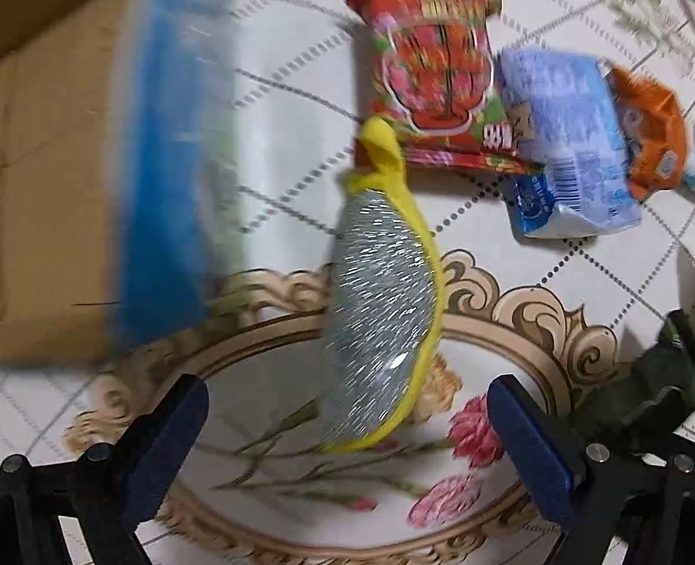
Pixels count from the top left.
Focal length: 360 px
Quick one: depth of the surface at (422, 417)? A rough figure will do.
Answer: I'd say 174mm.
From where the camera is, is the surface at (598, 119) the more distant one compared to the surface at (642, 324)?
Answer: Nope.
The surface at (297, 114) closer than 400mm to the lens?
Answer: Yep.
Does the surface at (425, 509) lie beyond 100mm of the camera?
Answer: Yep.
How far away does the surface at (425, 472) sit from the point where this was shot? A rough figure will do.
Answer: I'd estimate 176mm.
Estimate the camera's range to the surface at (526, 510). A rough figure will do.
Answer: I'd estimate 179mm.
